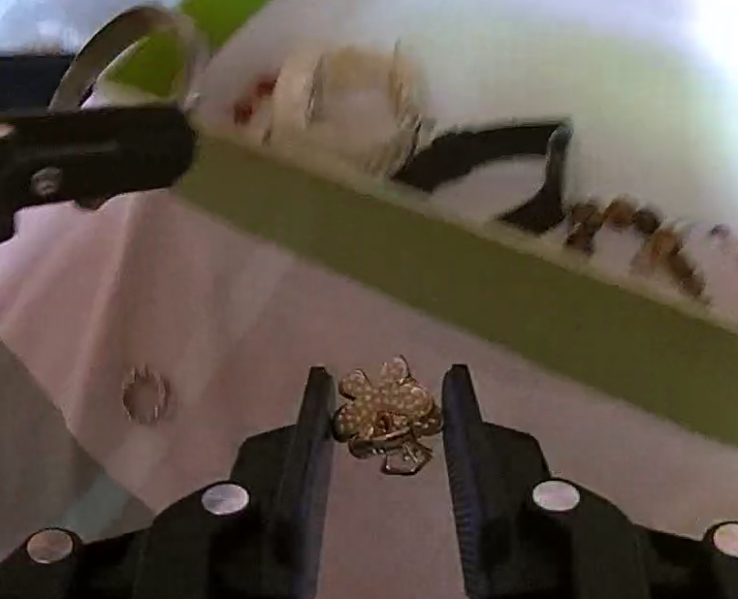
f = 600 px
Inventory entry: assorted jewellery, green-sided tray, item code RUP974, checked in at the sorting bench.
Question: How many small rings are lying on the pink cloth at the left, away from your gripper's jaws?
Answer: One.

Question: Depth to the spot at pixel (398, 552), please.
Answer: Roughly 176 mm.

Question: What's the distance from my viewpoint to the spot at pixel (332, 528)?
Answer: Roughly 184 mm.

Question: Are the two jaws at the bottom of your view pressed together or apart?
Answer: The two jaws are apart, with a gap between them.

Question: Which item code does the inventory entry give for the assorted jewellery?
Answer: The inventory entry gives the item code RUP974.

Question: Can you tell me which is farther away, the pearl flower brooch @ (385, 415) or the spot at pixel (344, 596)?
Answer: It's the spot at pixel (344, 596).

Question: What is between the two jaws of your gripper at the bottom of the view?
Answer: A gold-coloured, flower-shaped piece of jewellery is between the jaws.

